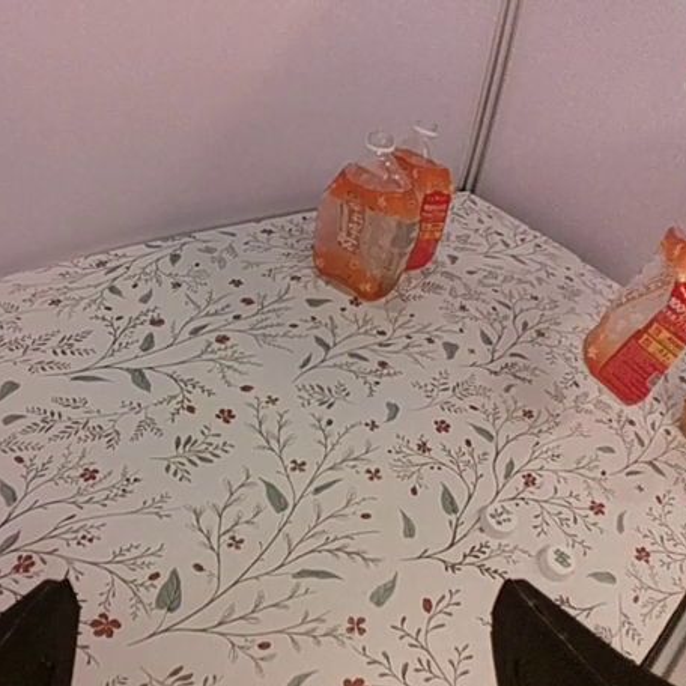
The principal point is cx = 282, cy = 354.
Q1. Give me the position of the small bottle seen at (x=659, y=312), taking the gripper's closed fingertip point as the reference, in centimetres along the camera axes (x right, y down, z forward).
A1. (28.5, -8.4, 22.2)

